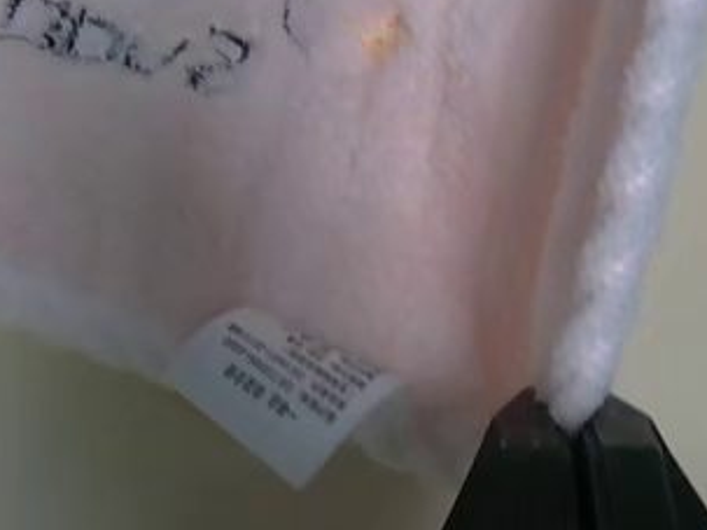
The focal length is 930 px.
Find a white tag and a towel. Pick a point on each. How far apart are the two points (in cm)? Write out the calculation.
White tag: at (290, 395), depth ~ 16.0 cm
Towel: at (124, 45), depth ~ 17.4 cm
Gap across the image ~ 7.4 cm
Depth gap = 17.4 - 16.0 = 1.4 cm
Distance = sqrt(gap across the image**2 + depth gap**2) = sqrt(7.4**2 + 1.4**2) = 7.5 cm
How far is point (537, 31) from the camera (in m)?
0.173
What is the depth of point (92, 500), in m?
0.164
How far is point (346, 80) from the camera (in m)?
0.177
